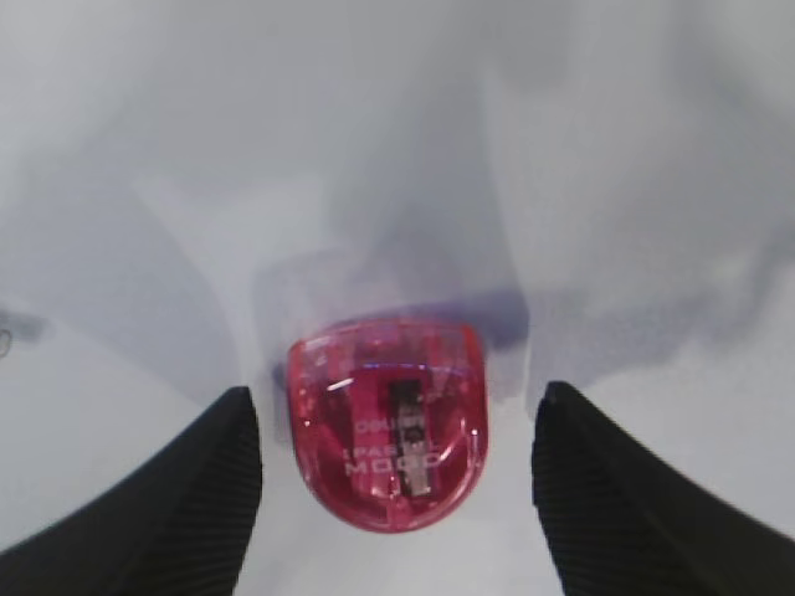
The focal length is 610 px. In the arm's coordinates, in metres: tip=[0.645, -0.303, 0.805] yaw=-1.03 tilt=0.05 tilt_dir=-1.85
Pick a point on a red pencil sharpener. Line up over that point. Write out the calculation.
Red pencil sharpener: pixel (388, 394)
Spot straight below the gripper: (394, 402)
Gap right in the image ≈ -0.001 m
Gap up in the image ≈ 0.008 m
Image right, in the arm's axes = (cos(yaw), sin(yaw)) = (cos(-1.03), sin(-1.03)) = (0.515, -0.857)
Image up, in the arm's axes = (-sin(yaw), cos(yaw)) = (0.857, 0.515)
Move = gap right * image right + gap up * image up = -0.001 * (0.515, -0.857) + 0.008 * (0.857, 0.515) = (0.006, 0.005) m
Goal = tip + move = (0.645, -0.303) + (0.006, 0.005) = (0.651, -0.298) m
Length of the move = sqrt(0.006^2 + 0.005^2) = 0.008 m
Lined up to begin with (within 0.02 m)? 0.008 < 0.02, so yes
